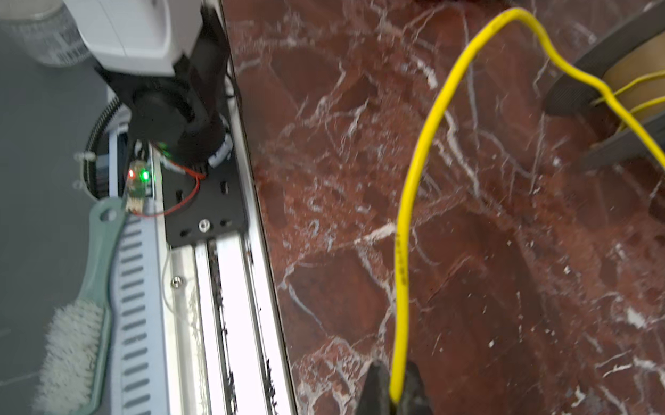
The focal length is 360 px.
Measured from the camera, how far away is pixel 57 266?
36.1cm

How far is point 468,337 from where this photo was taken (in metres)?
0.334

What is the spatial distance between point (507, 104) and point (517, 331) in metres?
0.258

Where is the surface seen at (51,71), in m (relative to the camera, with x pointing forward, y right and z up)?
(0.438, -0.303, 0.144)

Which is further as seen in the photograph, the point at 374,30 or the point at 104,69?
the point at 374,30

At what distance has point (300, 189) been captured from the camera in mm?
389

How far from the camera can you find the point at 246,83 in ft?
1.434

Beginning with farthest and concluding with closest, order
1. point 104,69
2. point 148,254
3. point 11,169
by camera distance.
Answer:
point 11,169
point 148,254
point 104,69

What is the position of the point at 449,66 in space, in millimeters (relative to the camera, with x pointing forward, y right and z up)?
(448, 156, 176)

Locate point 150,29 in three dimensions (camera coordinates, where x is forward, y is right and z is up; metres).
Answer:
(0.223, -0.105, 0.100)

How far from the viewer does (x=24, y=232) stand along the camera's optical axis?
37.2 cm

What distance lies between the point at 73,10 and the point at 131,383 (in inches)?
10.18

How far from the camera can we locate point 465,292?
348 mm

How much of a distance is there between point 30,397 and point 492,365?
0.372m

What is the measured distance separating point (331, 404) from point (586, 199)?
0.340 meters

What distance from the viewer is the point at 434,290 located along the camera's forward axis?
350 millimetres

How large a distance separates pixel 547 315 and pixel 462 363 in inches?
3.88

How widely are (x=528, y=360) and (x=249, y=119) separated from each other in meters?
0.369

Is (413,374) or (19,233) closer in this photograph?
(413,374)

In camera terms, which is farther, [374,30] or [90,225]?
[374,30]

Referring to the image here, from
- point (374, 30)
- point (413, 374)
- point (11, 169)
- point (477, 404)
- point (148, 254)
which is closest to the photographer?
point (413, 374)

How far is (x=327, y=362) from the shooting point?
0.331 metres

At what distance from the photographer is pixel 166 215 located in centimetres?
37.0
